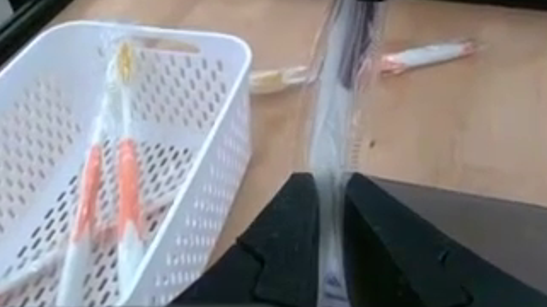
- the pink toothbrush distance from fingertips: 333 mm
- TCP to the white basket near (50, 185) along tool axis: 225 mm
- the white basket left-right relation to gripper: left
